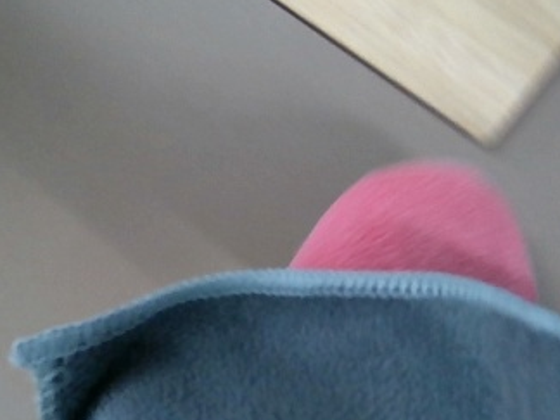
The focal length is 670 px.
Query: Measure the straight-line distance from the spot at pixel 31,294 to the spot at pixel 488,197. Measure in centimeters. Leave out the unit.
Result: 30.6
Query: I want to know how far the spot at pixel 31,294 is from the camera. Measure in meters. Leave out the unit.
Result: 0.457
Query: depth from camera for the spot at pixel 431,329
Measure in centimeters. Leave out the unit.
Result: 17.3
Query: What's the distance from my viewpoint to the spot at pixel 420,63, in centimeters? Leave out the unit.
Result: 37.3
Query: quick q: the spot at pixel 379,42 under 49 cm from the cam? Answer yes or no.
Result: Yes.
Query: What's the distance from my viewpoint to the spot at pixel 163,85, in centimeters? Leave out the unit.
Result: 41.6
